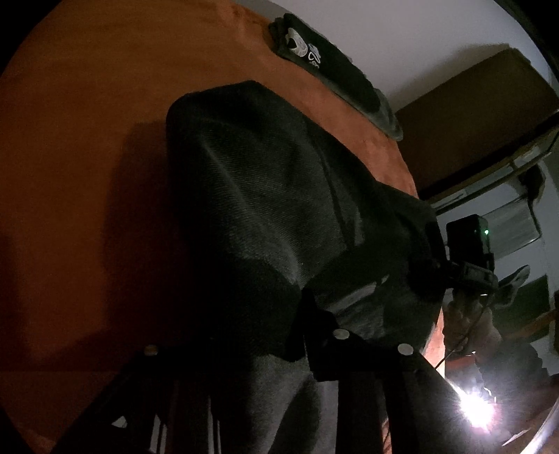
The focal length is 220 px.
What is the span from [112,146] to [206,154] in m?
0.11

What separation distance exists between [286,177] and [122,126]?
0.17 meters

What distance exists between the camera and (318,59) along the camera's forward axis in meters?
0.38

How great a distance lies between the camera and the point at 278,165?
6.07 inches

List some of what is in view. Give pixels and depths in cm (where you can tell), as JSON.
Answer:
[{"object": "brown cabinet", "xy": [471, 115]}, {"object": "dark grey ribbed garment", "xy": [252, 182], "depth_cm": 13.8}, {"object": "orange plush blanket", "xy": [87, 139]}]

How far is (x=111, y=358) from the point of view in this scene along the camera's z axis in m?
0.09

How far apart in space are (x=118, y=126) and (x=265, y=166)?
155 mm

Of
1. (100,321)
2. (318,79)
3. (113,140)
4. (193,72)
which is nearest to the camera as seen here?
(100,321)

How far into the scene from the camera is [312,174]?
0.17 m

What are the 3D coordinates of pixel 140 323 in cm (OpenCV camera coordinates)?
(-9.2, 6.0, 11.7)

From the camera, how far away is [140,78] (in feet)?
0.56

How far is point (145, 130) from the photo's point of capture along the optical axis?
164mm

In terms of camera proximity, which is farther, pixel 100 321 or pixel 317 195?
pixel 317 195

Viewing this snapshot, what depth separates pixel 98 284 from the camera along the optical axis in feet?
0.35

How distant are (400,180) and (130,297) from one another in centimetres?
55.8

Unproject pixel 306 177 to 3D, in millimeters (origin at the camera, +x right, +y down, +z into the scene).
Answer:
(25, -46, 168)

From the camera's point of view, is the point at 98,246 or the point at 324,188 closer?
the point at 98,246

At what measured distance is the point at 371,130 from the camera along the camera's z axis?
45.7 cm
